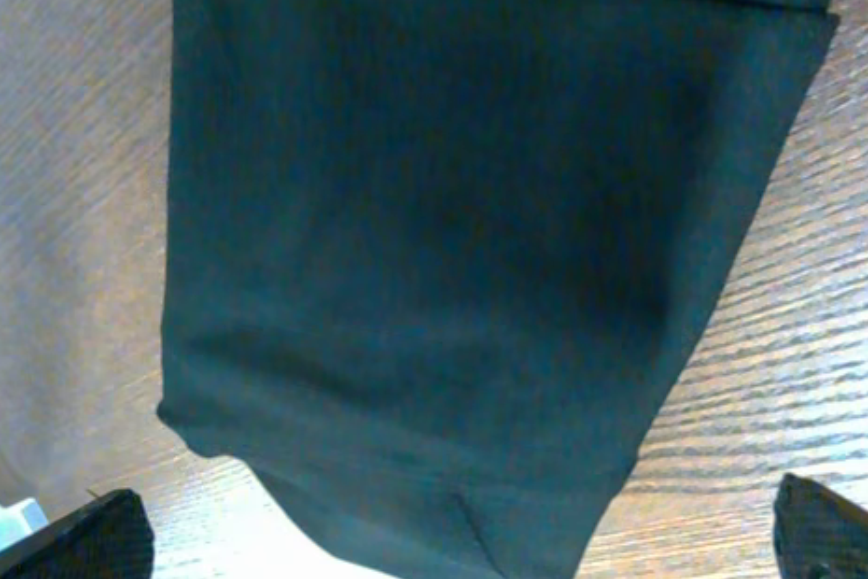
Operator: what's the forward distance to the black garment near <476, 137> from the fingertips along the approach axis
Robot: 3.3 in
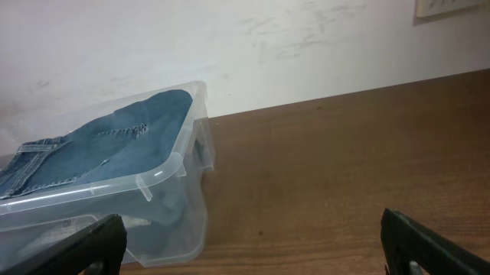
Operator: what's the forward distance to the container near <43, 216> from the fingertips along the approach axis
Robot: 4.3 in
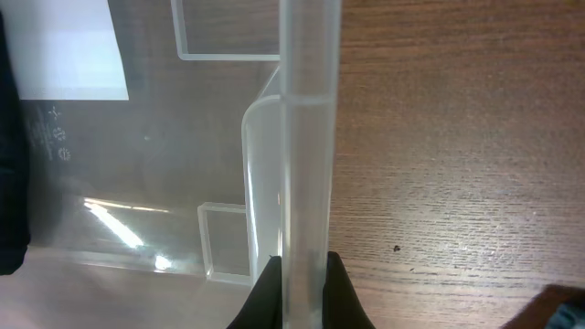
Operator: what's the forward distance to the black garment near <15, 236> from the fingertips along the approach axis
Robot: 4.7 in
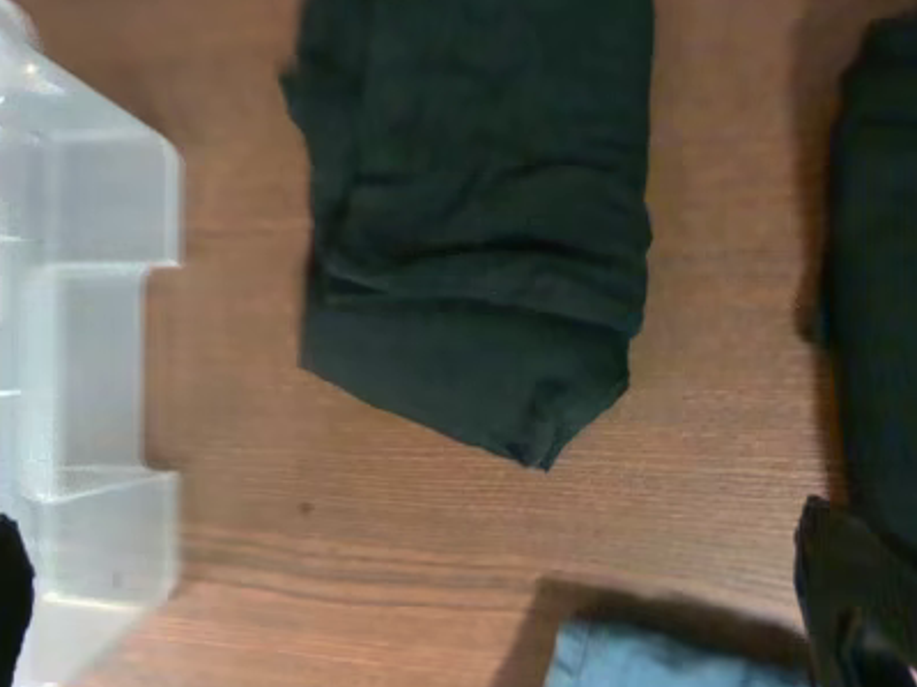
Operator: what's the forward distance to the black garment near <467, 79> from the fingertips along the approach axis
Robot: 10.4 in
